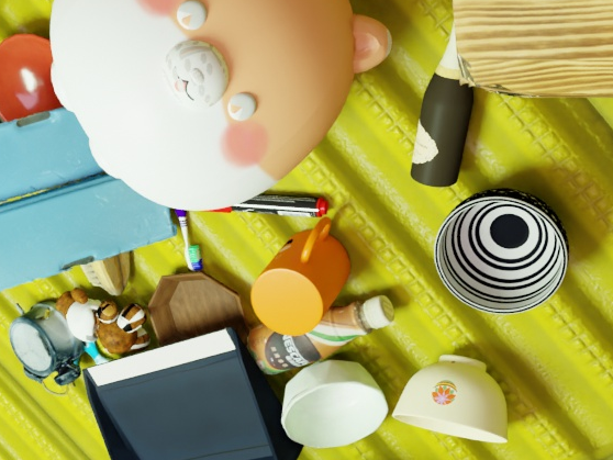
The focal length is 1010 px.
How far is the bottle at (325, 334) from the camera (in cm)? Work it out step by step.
Edge pixels: (249, 349), (394, 313)
True size ≈ 16.2 cm
Size in pixels = √((394 − 249)² + (349 − 313)²) = 149 px
Distance = focal length × true size ÷ size in pixels = 1010 × 16.2 ÷ 149 = 109.8 cm
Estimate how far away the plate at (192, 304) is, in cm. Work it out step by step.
Edge pixels: (148, 311), (244, 312)
True size ≈ 11.2 cm
Size in pixels = √((244 − 148)² + (312 − 311)²) = 96 px
Distance = focal length × true size ÷ size in pixels = 1010 × 11.2 ÷ 96 = 117.8 cm
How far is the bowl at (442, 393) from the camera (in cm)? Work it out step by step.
Edge pixels: (392, 411), (507, 410)
True size ≈ 11.9 cm
Size in pixels = √((507 − 392)² + (411 − 410)²) = 115 px
Distance = focal length × true size ÷ size in pixels = 1010 × 11.9 ÷ 115 = 104.5 cm
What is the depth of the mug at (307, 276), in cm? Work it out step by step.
Edge pixels: (331, 222), (256, 316)
True size ≈ 12.5 cm
Size in pixels = √((331 − 256)² + (316 − 222)²) = 120 px
Distance = focal length × true size ÷ size in pixels = 1010 × 12.5 ÷ 120 = 105.2 cm
